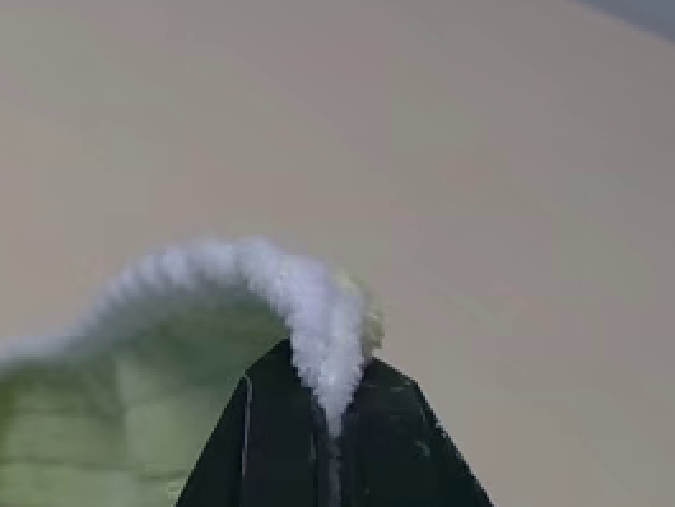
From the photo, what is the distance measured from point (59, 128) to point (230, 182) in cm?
10.6

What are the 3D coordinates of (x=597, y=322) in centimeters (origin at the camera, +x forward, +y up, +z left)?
(56.4, -3.9, -13.9)

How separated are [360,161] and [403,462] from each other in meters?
0.557

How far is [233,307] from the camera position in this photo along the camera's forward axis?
14.5 cm

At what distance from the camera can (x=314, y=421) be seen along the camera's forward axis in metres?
0.105

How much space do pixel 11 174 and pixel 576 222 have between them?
1.148ft

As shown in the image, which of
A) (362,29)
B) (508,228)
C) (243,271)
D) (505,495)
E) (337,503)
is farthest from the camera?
(362,29)

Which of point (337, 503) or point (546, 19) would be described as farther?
point (546, 19)

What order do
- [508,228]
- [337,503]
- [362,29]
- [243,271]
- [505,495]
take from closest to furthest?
[337,503]
[243,271]
[505,495]
[508,228]
[362,29]

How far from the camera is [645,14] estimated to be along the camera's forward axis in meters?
1.358

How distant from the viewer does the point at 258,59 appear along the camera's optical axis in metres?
0.745

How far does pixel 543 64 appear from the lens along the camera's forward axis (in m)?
0.894

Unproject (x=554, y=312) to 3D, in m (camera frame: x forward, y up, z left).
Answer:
(0.563, -0.033, -0.116)

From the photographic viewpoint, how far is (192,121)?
63.4 centimetres

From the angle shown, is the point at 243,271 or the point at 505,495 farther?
the point at 505,495

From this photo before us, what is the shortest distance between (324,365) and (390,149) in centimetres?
57.0

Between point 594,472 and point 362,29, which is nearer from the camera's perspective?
point 594,472

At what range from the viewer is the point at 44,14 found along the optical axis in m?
0.713

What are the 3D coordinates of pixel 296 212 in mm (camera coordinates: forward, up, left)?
(576, 22, 24)

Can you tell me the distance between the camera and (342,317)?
12.0 cm

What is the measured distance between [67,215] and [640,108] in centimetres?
53.4

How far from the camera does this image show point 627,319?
0.576 metres
